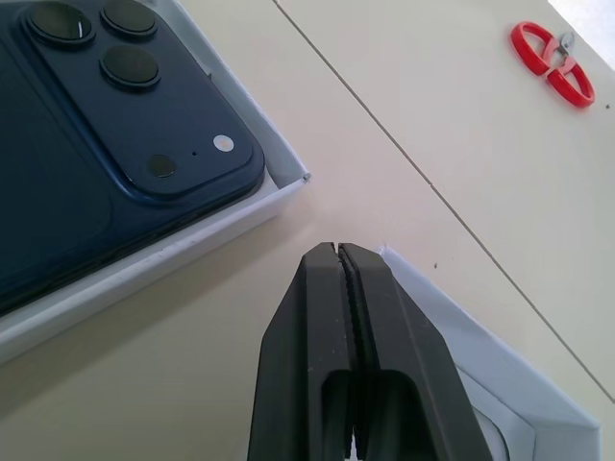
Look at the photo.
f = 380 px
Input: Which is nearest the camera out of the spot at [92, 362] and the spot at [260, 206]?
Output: spot at [92, 362]
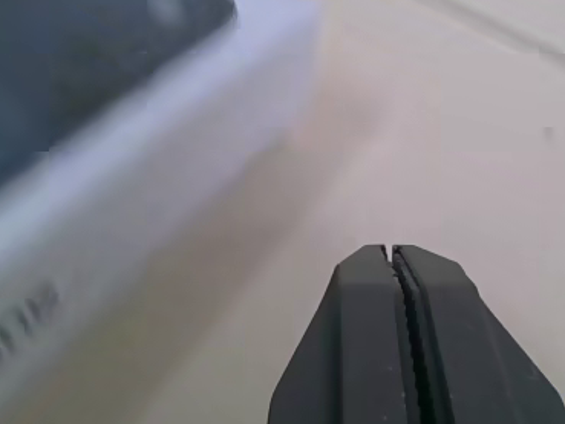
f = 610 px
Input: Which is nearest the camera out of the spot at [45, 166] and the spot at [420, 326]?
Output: spot at [420, 326]
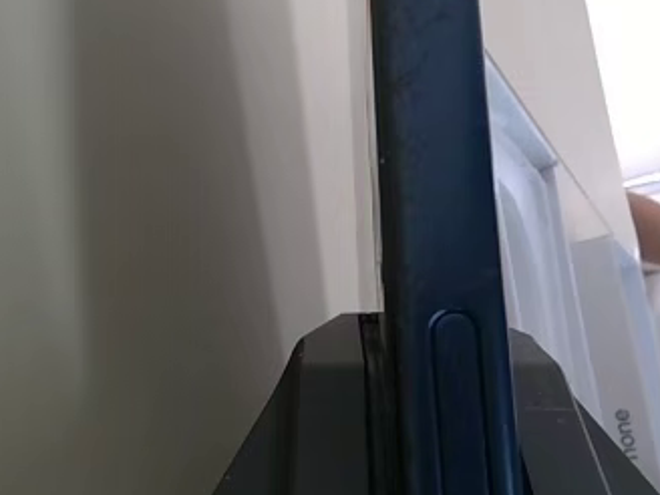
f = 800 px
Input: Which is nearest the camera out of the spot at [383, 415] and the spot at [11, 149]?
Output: spot at [383, 415]
